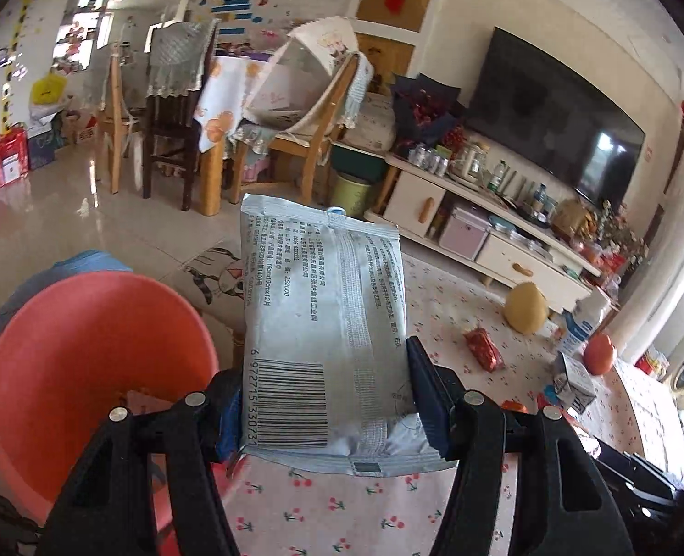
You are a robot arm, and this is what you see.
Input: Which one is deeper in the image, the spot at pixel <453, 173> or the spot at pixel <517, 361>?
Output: the spot at pixel <453, 173>
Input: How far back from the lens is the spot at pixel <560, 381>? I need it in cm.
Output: 25.4 centimetres
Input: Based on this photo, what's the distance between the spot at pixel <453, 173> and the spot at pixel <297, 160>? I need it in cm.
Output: 101.1 centimetres
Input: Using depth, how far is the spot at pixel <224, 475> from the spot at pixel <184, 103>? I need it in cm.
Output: 132.7 centimetres
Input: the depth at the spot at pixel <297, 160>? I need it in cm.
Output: 175.4 centimetres
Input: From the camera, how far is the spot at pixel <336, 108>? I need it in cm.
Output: 108.6 centimetres
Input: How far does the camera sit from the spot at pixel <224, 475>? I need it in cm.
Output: 14.8 centimetres
